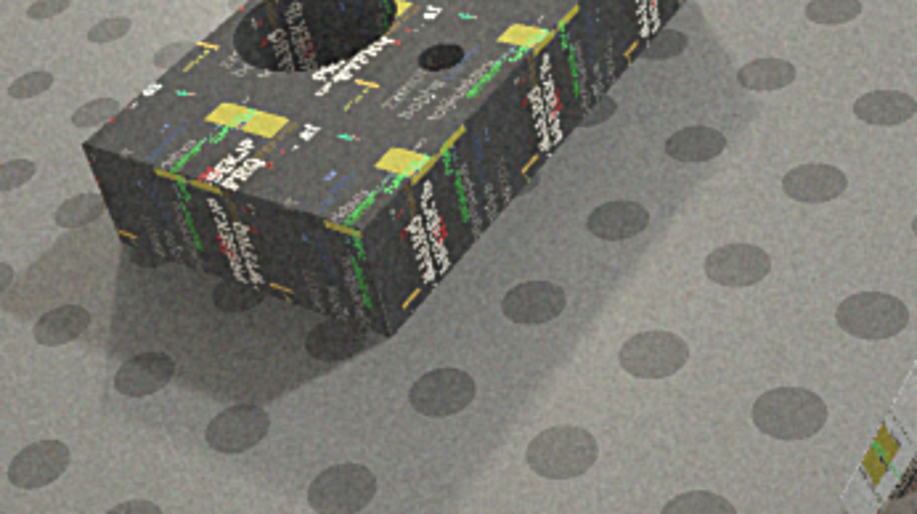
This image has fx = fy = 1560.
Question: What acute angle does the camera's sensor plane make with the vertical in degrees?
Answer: 40

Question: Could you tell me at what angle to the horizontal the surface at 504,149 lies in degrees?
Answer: 90

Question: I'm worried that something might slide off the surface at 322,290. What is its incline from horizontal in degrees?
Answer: 90

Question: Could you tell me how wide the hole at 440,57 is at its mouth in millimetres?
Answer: 14

